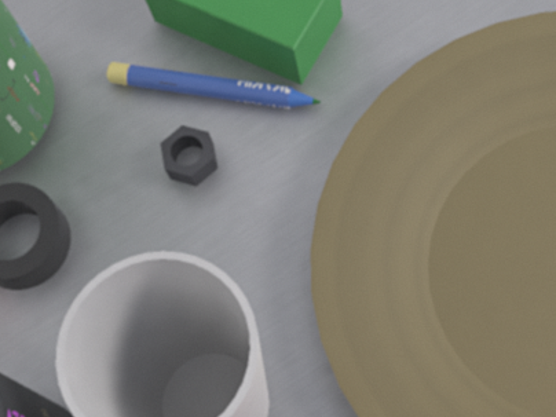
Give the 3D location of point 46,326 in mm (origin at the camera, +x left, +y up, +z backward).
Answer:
(116, -59, -496)

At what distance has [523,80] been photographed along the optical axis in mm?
500

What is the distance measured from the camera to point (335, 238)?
1.559 ft

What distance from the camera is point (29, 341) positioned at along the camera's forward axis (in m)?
0.494

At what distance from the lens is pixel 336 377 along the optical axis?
448 mm

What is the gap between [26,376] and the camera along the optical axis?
0.488m

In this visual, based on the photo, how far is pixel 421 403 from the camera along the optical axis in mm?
446

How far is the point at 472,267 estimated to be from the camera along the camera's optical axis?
18.71 inches

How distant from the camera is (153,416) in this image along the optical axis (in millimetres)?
453

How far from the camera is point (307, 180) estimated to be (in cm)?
50.7
